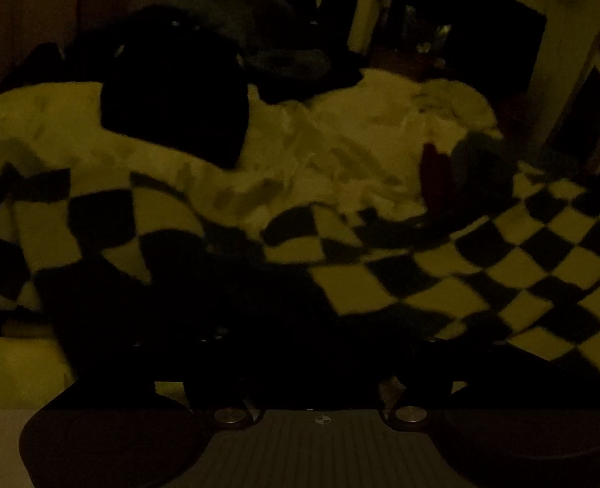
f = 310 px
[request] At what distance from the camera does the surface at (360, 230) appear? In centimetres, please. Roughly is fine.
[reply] Approx. 32 centimetres
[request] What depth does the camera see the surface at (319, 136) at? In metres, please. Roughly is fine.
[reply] Approx. 0.47 metres
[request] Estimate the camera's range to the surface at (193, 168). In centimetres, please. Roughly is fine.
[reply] Approx. 29 centimetres
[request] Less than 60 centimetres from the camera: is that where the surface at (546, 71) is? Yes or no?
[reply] No
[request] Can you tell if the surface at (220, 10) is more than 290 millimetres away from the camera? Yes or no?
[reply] Yes
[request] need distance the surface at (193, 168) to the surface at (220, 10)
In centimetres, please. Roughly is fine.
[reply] Approx. 45 centimetres
